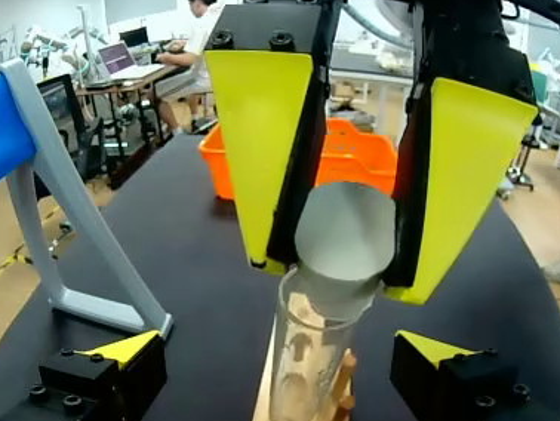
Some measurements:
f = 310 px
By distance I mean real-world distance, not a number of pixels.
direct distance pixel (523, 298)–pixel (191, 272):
421 millimetres
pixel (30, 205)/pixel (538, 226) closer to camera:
pixel (30, 205)
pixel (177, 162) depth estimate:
593 millimetres
